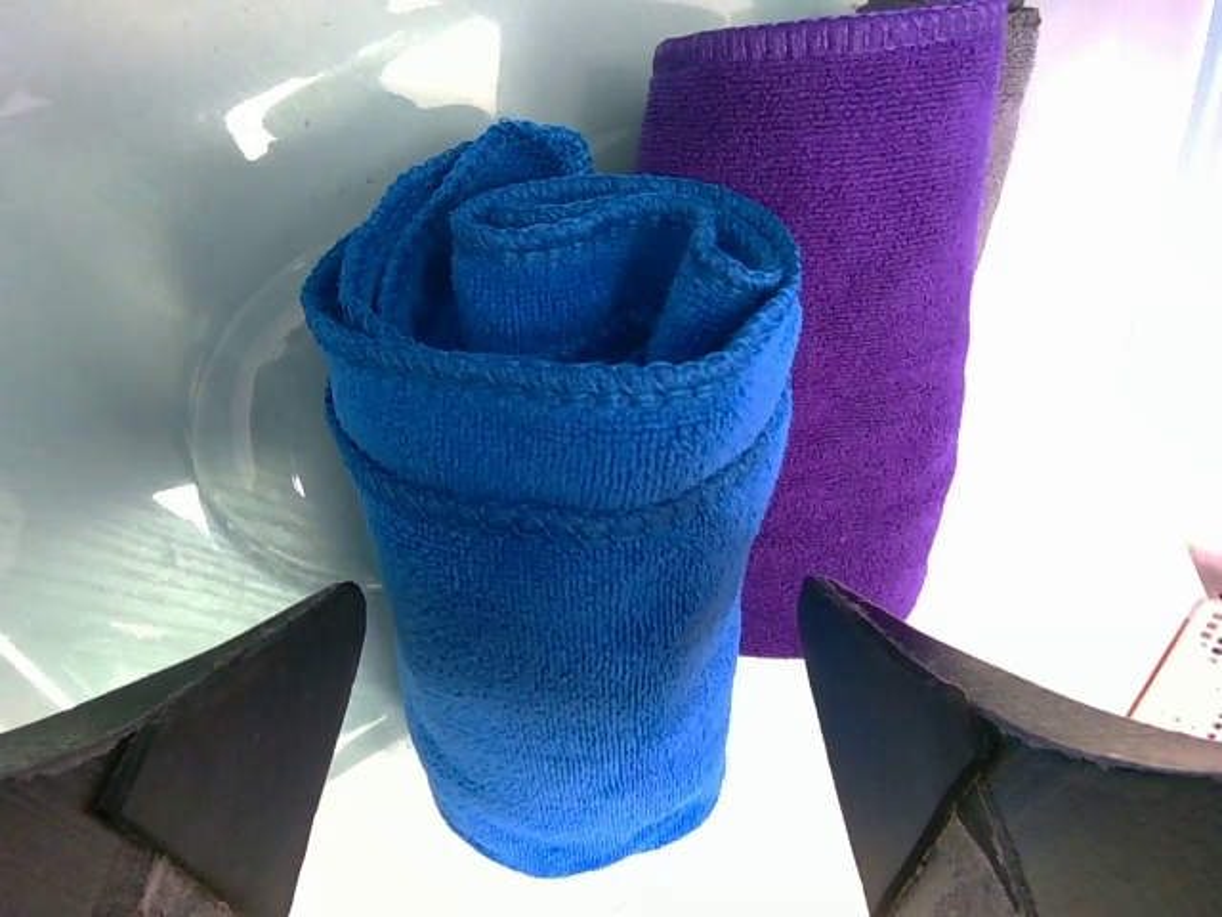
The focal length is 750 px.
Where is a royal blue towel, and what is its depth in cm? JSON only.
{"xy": [558, 342], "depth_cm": 11.9}
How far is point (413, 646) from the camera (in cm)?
13.4
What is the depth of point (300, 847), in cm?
11.8
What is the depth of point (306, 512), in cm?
18.2
